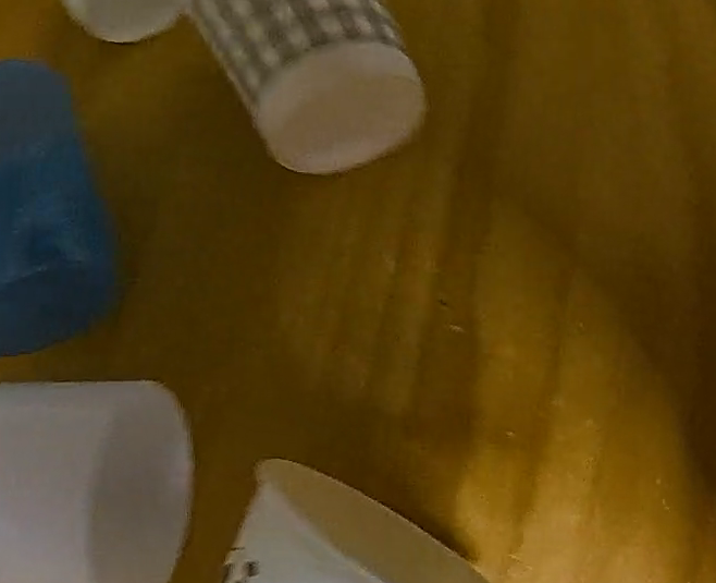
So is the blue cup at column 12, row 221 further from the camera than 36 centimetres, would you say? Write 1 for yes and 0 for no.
0
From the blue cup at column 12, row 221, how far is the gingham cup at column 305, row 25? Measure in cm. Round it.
Approx. 11 centimetres.
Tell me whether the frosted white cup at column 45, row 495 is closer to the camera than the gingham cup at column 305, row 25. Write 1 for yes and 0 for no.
1
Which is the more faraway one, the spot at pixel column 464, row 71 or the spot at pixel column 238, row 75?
The spot at pixel column 464, row 71.
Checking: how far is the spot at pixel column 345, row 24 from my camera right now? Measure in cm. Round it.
Approx. 18 centimetres.
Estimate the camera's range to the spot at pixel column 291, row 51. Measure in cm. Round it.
Approx. 18 centimetres.
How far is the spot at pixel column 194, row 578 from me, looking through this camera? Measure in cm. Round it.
Approx. 18 centimetres.
